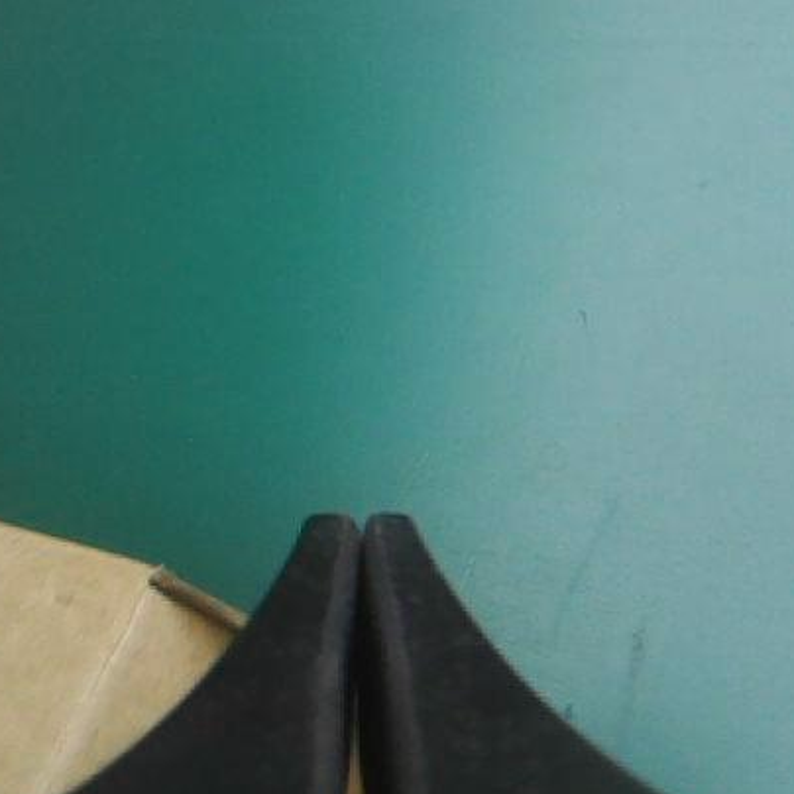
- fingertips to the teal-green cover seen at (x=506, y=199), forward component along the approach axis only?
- 37.6 cm
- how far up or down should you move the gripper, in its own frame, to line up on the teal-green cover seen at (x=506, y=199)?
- 3.8 cm down
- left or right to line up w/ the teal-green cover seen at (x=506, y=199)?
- right
